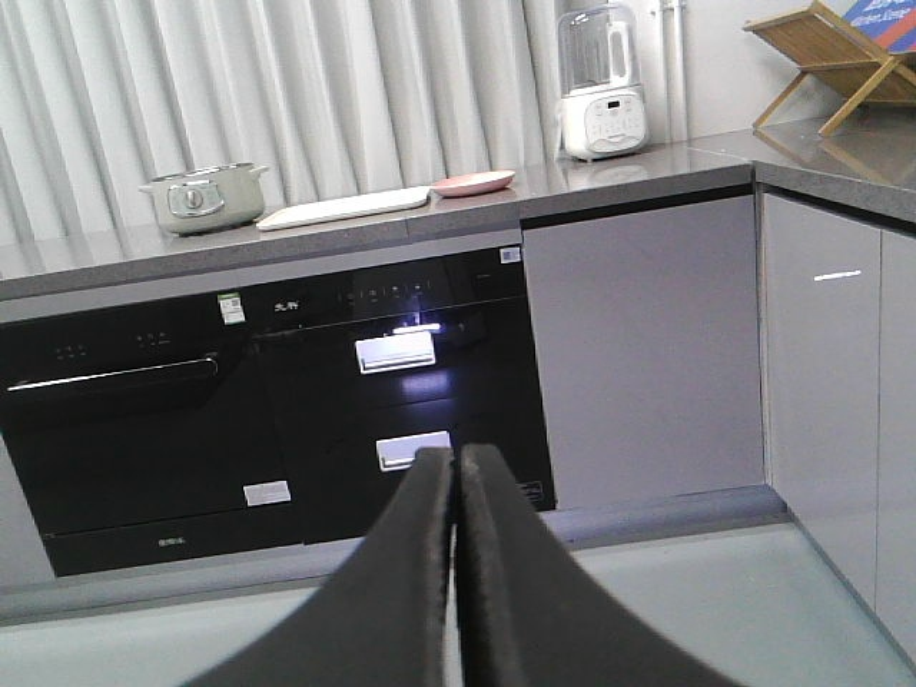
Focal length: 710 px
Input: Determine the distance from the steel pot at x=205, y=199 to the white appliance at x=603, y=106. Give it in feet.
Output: 3.2
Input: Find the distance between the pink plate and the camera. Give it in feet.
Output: 5.1
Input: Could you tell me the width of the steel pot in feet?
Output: 0.4
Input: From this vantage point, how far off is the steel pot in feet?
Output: 5.3
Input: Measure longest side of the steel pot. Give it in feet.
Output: 0.8
